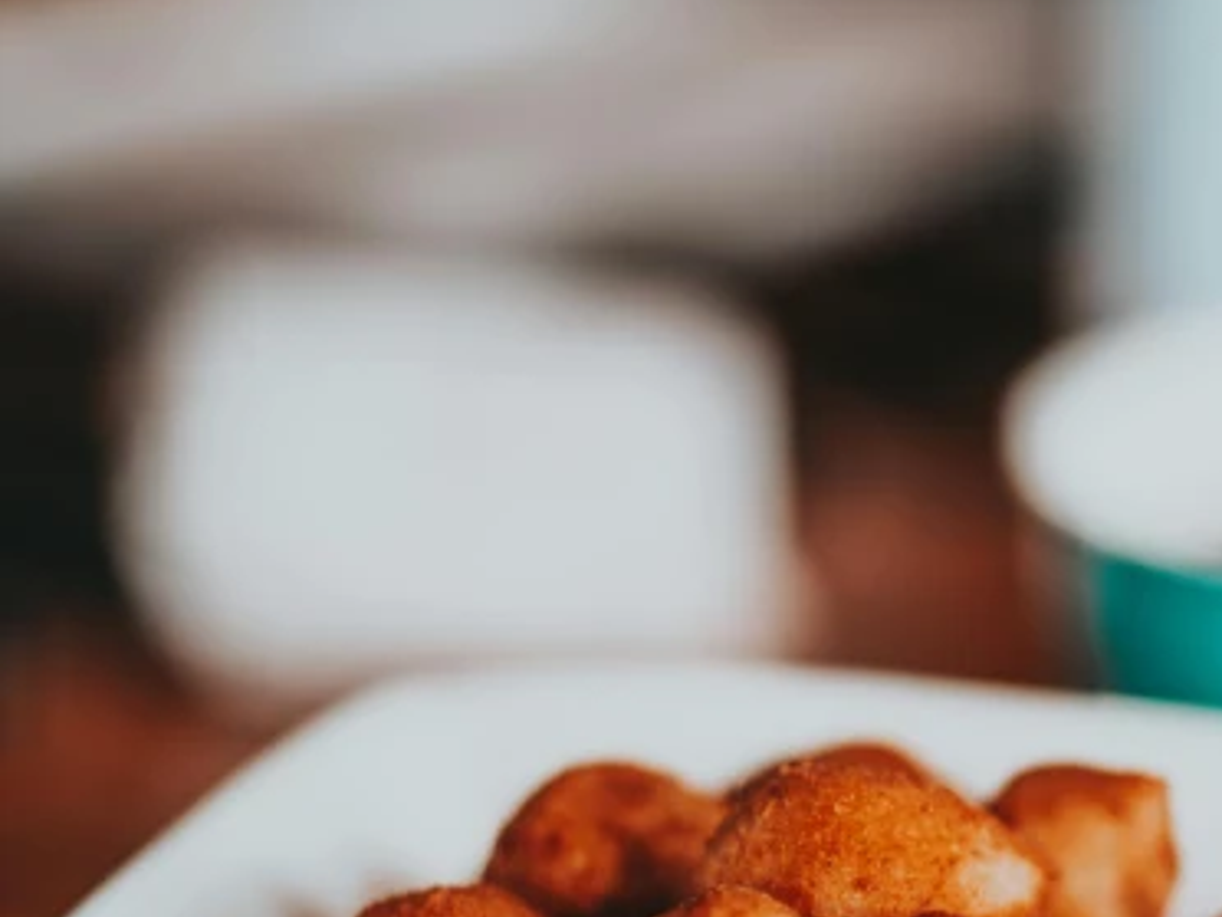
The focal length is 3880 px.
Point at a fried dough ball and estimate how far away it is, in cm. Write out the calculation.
Location: (872, 852)
Opposite edges: (721, 829), (1039, 882)
Size in pixels = √((1039 − 721)² + (882 − 829)²) = 322 px
True size ≈ 3.4 cm
Distance from the camera = focal length × true size / size in pixels = 3880 × 3.4 / 322 = 41.0 cm
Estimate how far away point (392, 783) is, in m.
0.47
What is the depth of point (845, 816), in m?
0.41
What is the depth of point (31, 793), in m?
0.59
